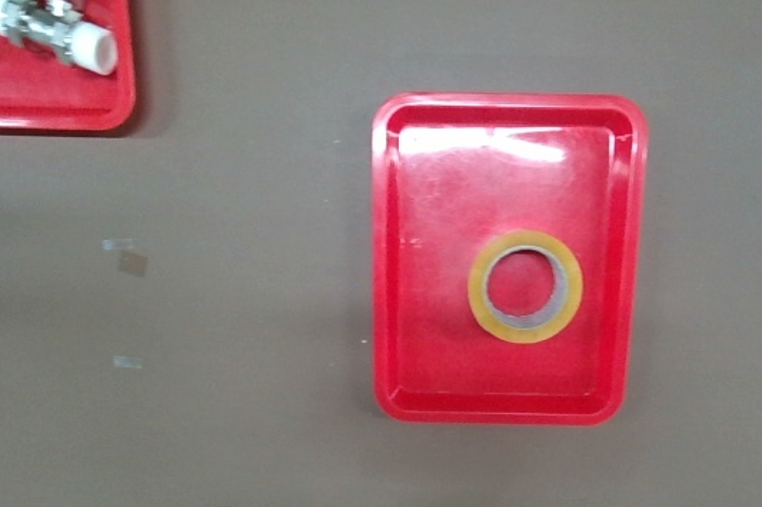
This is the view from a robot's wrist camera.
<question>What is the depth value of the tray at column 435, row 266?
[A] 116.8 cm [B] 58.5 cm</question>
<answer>B</answer>
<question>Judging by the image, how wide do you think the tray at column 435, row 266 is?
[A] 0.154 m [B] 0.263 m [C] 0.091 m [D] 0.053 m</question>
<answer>B</answer>
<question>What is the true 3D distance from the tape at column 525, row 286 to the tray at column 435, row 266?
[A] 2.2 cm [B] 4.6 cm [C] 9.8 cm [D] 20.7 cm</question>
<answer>C</answer>
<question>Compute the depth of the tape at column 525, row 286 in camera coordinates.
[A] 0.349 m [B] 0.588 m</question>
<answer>B</answer>
